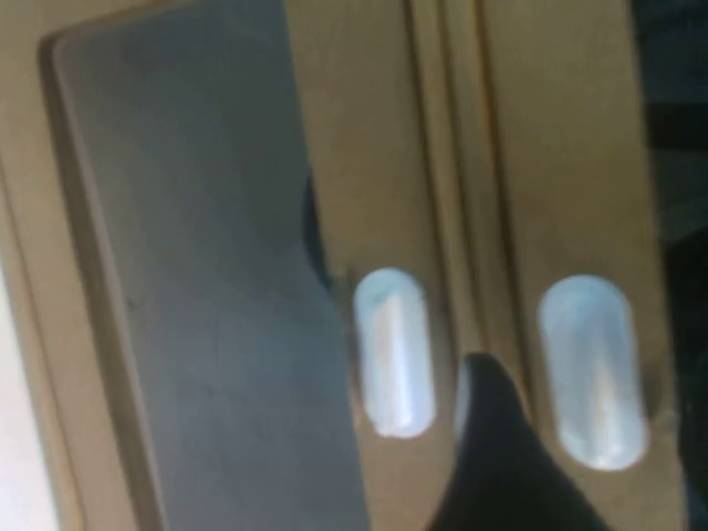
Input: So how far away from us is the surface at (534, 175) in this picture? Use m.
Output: 0.131 metres
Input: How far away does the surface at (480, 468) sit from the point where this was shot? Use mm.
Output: 77 millimetres
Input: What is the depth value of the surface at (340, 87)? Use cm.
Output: 14.2 centimetres
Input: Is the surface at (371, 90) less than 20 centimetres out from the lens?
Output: yep
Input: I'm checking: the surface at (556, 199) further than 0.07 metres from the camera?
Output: yep
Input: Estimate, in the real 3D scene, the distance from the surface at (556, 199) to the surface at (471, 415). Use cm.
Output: 5.7 centimetres
